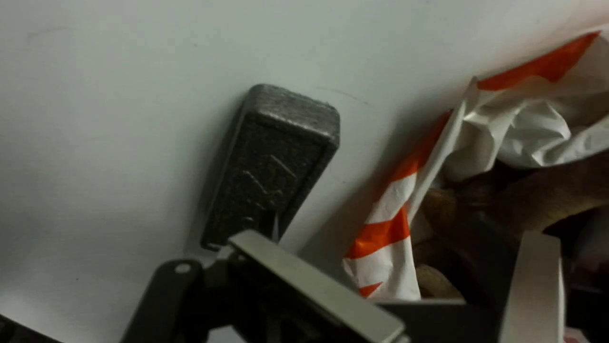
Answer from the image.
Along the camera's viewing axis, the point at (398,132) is 204mm out.
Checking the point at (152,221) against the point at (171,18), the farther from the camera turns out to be the point at (152,221).
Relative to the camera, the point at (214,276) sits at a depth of 110mm.
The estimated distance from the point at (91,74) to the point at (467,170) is 213mm.
